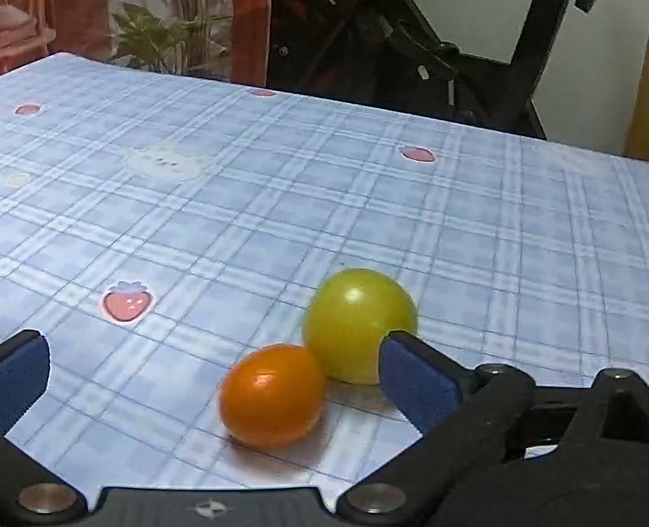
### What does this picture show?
A small orange fruit and a round green fruit sit on a light blue checked tablecloth, with a gripper's dark jaws at the bottom of the view.

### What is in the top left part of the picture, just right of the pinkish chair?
A green leafy plant

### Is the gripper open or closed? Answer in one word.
Open

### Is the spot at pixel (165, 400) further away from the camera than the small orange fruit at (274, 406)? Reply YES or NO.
YES.

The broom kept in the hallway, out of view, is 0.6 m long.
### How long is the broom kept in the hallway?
0.6 m

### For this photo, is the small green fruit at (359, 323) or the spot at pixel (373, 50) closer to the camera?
The small green fruit at (359, 323).

